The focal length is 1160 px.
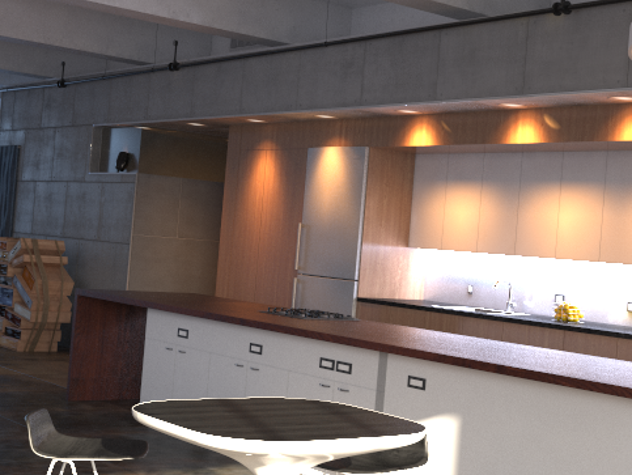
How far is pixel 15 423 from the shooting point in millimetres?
9030

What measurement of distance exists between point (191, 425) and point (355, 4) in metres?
8.86

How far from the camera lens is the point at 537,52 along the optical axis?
27.4 ft

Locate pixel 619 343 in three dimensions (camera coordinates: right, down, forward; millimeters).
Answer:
(2174, 765, 8133)

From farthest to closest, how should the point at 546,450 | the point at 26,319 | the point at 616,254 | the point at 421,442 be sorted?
the point at 26,319 → the point at 616,254 → the point at 546,450 → the point at 421,442

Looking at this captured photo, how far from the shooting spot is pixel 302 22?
11.8m

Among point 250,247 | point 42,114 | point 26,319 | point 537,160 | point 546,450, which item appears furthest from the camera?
point 42,114

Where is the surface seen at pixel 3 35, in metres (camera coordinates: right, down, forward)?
(-3.33, -2.17, 13.07)

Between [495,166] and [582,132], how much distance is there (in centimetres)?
163

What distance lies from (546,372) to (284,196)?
21.0ft

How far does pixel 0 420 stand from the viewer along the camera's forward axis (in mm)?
9107

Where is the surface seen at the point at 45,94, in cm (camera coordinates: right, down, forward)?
(-351, -187, 1584)

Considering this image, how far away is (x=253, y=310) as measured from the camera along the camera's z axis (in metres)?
8.99

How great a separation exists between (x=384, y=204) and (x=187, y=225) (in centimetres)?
369

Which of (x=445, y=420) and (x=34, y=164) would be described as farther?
(x=34, y=164)

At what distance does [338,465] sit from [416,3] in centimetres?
555

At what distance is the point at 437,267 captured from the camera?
11044 mm

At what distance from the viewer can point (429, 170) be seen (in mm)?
10874

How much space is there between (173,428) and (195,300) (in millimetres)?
6319

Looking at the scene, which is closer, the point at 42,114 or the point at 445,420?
the point at 445,420

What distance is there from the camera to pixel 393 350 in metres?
6.71

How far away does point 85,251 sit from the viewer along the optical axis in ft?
47.4
